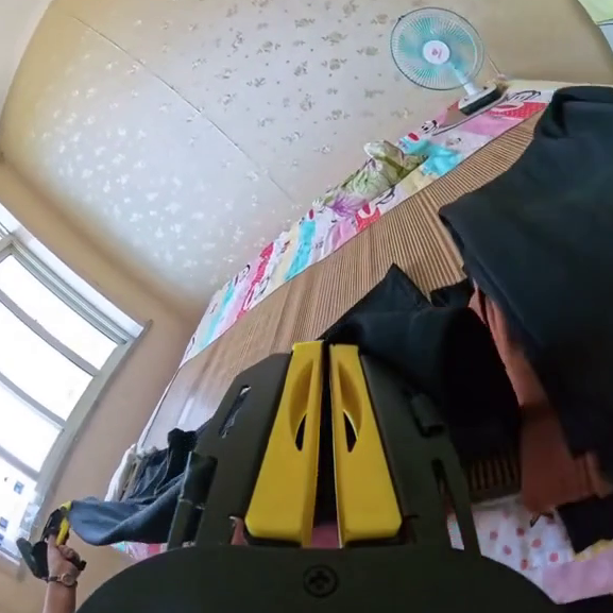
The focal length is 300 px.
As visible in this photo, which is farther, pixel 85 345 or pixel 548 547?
pixel 85 345

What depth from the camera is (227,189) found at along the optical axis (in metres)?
1.81

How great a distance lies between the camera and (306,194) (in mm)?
1747

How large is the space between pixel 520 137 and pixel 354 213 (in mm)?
701

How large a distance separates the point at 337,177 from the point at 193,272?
1.30 m

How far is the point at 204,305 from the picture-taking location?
244.0cm

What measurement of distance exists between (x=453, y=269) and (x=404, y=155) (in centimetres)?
76.9

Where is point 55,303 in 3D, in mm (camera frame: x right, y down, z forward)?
(-2059, -106, 1958)

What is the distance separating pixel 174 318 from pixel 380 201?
6.799 feet

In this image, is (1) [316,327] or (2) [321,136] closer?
(1) [316,327]

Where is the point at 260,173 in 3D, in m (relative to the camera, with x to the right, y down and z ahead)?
(-0.277, -0.806, 1.717)

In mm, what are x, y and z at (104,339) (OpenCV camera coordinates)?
(-1697, 220, 2164)

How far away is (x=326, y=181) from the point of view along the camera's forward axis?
5.489ft

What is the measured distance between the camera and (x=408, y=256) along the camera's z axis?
0.65 m

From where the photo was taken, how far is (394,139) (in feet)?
4.75

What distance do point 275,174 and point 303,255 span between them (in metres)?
0.71

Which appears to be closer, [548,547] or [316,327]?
[548,547]

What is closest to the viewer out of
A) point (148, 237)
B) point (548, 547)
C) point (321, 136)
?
point (548, 547)

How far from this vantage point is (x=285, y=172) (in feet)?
5.54

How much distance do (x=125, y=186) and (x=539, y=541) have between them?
2546 mm

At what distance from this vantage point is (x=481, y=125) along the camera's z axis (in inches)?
33.71

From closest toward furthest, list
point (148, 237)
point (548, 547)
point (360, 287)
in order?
point (548, 547) < point (360, 287) < point (148, 237)

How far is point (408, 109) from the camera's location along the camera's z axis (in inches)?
52.50
